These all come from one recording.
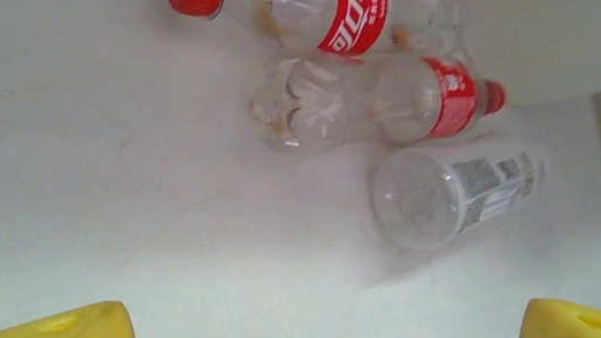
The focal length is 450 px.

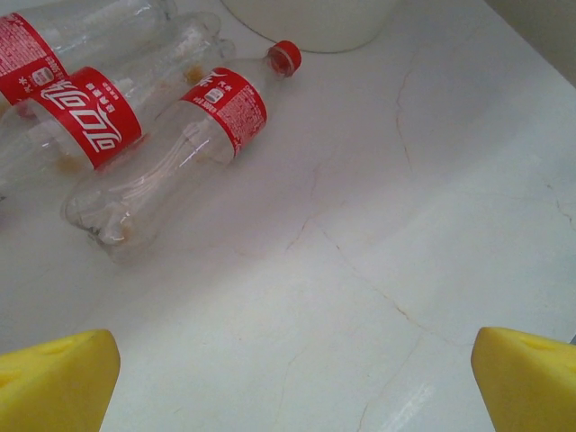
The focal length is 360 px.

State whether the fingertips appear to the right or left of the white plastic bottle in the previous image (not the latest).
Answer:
left
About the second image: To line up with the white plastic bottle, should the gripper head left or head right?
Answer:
left
